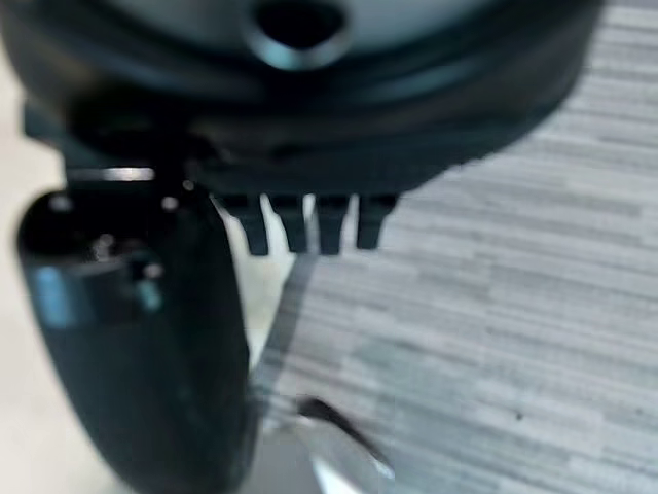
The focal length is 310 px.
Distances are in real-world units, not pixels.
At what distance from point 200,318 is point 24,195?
16.38 inches

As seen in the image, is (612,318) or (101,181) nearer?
(101,181)

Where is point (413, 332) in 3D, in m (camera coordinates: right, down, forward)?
(0.172, 0.149, 0.617)

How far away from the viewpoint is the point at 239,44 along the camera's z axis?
42 millimetres

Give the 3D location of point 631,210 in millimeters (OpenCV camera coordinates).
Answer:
(623, -98, 628)

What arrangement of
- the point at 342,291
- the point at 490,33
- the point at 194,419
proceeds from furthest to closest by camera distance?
1. the point at 342,291
2. the point at 194,419
3. the point at 490,33

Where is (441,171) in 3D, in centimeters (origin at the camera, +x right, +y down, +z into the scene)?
(2.6, -1.9, 6.9)

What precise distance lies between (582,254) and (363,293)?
442 millimetres

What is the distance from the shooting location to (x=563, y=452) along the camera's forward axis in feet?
1.641

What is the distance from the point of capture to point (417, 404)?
56.5 cm

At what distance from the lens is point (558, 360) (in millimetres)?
553

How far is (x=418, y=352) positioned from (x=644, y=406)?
366mm

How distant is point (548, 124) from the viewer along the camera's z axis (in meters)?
0.740

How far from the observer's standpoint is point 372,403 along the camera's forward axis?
1.899ft

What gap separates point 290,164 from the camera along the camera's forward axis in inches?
2.57

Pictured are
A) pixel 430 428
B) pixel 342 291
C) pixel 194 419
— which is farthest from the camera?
pixel 342 291

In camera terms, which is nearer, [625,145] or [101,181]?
[101,181]

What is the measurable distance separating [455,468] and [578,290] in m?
0.400

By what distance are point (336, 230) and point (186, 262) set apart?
70 millimetres

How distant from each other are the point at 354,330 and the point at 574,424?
0.398 m

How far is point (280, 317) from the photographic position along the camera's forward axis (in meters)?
0.676

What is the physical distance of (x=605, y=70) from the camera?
766mm

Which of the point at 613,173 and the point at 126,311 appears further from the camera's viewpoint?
the point at 613,173
